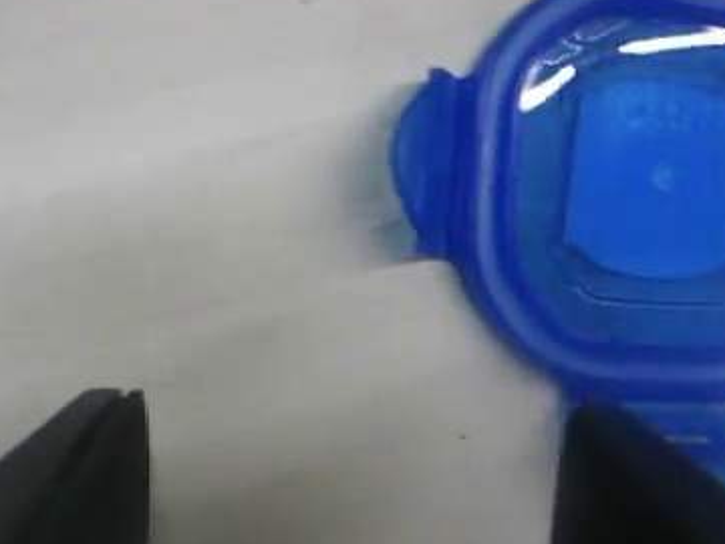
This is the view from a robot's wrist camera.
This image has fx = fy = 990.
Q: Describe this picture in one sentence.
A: A blue plastic container or lid with rounded corners and side tabs sits at the right on a pale, wrinkled surface, with two dark gripper fingers at the bottom corners.
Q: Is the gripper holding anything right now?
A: No, the gripper's fingers are apart and nothing is held between them.
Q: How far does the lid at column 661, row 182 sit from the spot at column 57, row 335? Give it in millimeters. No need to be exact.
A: About 119 millimetres, straight-line.
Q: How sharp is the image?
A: It is somewhat blurry, with soft edges and little fine detail.
